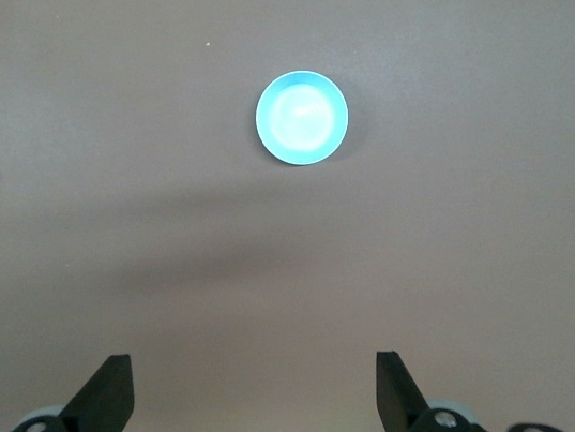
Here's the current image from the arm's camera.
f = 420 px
Give me the range from the camera to the blue bowl at x=303, y=118. Give it in cm. Number only. -> 57.5
Between the blue bowl at x=303, y=118 and the surface at x=192, y=93, what's the distance? Give it in cm. Number only. -> 15.9
Which is at less depth: the surface at x=437, y=426 or the surface at x=15, y=183? -> surface at x=437, y=426
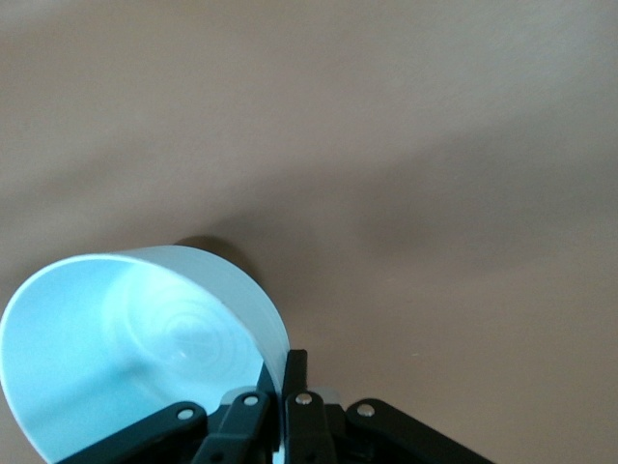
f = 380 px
Give me the range from the camera to the light blue bowl at x=126, y=347. Give it in cm. Number only. -> 18.0
Between the surface at x=491, y=429 and the light blue bowl at x=126, y=347, what's the distance? Give it in cm. Number only. -> 36.4
Which is at less depth: the surface at x=138, y=346 or the surface at x=491, y=429? -> surface at x=138, y=346
